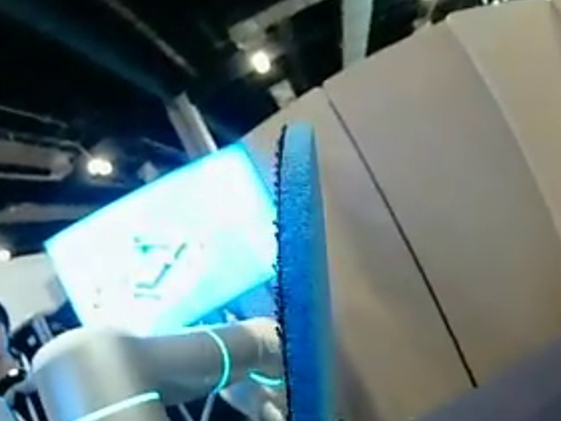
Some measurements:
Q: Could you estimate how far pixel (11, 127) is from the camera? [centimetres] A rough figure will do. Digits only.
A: 450
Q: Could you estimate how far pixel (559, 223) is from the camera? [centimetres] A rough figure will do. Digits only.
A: 161
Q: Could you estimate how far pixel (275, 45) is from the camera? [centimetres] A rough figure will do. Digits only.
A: 582
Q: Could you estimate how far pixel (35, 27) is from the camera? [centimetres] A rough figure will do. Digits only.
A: 358
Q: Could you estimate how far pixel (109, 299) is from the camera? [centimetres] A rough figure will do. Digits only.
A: 170
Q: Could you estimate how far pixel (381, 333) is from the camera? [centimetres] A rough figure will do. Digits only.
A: 199
